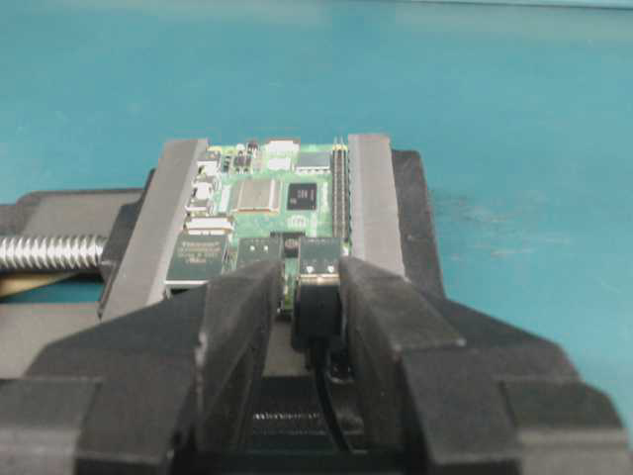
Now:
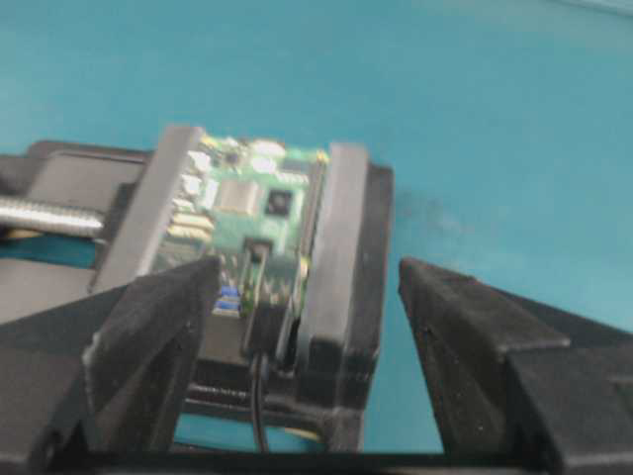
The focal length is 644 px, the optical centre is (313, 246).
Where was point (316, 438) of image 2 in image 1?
hidden
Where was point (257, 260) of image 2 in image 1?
[291, 255]
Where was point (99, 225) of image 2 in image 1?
[102, 249]
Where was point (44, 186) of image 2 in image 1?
[36, 228]
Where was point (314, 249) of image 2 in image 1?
[351, 233]
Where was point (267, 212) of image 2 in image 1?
[290, 206]
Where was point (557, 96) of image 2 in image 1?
[561, 85]
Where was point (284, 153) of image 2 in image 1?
[298, 148]
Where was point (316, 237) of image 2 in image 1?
[350, 222]
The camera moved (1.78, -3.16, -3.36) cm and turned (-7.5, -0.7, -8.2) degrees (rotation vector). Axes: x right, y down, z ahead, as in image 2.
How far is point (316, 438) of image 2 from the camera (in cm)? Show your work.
Match in image 1: hidden, so can't triangulate
Depth: about 25.8 cm
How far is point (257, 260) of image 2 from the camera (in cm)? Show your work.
Match in image 1: (291, 255)
Lens distortion: small
With the camera's turn undone = (291, 255) rotated by (7.5, 0.7, 8.2) degrees = (304, 168)
Shift in y = 168 - 260 = -92 px
Pixels from centre = 168 - 246 = -78 px
Depth = (focal length * move down - pixels from centre * move ahead) / shift = (644 * (-3.16) - (-78) * (-3.36)) / (-92) = (-2035.04 - 262.08) / (-92) = -2297.12 / (-92) = 25.0 cm
